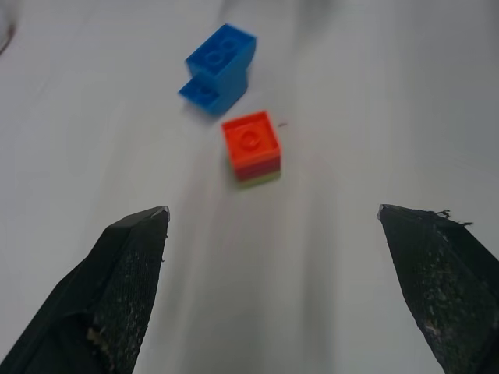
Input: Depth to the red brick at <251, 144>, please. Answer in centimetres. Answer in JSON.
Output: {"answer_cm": 18.3}
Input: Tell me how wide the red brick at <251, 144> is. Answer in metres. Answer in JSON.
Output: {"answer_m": 0.031}
